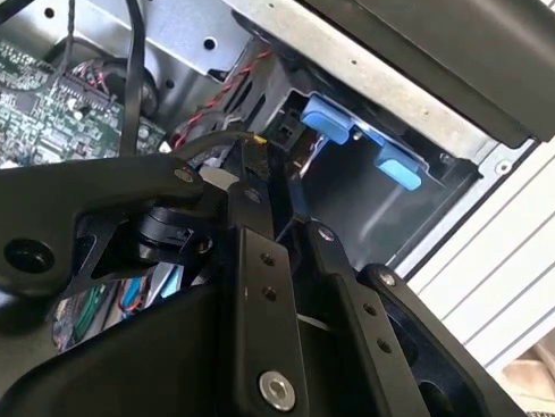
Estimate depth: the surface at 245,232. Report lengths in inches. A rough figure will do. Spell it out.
Four inches

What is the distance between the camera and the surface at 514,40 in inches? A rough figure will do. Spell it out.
Five inches

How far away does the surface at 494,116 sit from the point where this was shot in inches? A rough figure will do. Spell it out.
Five inches

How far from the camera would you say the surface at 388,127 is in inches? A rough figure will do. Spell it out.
Six inches

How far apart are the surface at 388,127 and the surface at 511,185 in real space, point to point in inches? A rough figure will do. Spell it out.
Ten inches

